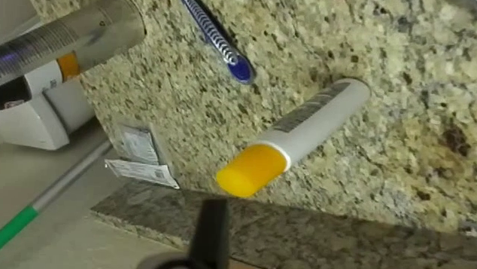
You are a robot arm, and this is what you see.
**How wide does the small yellow-capped bottle measure? No need to be exact.**
30 millimeters.

